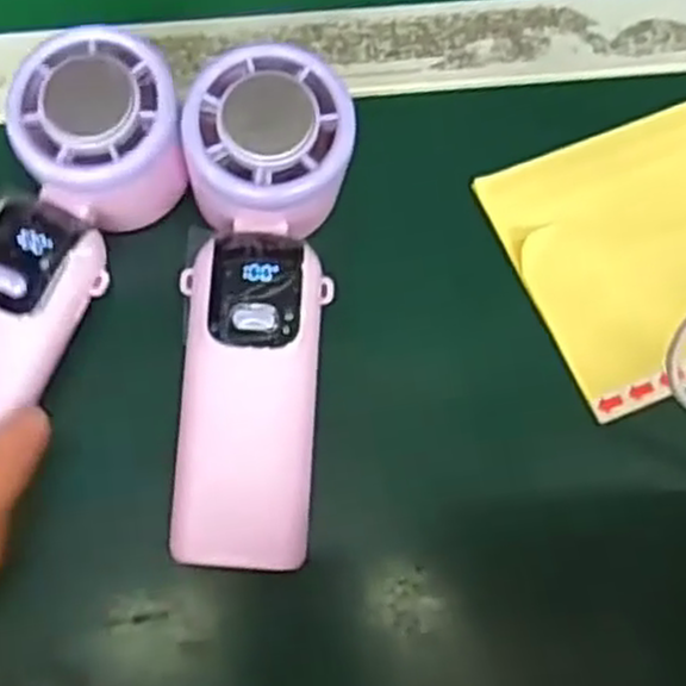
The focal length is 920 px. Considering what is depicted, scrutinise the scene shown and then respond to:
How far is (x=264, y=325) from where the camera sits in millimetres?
290

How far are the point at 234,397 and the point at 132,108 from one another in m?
0.098

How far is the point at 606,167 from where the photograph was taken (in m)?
0.357

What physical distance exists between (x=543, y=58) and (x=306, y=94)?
12.6 cm

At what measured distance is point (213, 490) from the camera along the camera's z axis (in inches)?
11.29

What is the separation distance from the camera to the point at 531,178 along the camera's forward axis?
351 millimetres

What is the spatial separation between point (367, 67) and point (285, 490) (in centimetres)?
17.6

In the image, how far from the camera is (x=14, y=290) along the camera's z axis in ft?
0.942

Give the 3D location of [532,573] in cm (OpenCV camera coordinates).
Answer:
(9.9, 12.1, 50.2)

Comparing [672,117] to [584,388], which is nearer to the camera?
[584,388]

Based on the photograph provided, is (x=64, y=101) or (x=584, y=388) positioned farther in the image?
(x=584, y=388)

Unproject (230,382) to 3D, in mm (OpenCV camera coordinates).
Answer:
(-36, 12, 289)

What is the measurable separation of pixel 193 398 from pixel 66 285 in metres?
0.056

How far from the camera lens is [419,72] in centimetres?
36.7

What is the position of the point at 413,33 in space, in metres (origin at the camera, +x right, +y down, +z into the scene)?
(0.028, -0.126, 0.371)

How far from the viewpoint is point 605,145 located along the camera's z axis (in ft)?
1.178

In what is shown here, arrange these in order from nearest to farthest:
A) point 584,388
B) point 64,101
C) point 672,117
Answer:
point 64,101 < point 584,388 < point 672,117

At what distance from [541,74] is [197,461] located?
0.208 metres

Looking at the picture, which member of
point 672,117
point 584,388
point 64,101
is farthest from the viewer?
point 672,117

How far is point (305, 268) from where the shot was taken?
297mm

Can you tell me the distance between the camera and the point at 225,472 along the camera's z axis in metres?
0.288

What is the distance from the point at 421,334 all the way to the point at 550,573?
0.189 metres

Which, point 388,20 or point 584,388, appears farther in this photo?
point 388,20
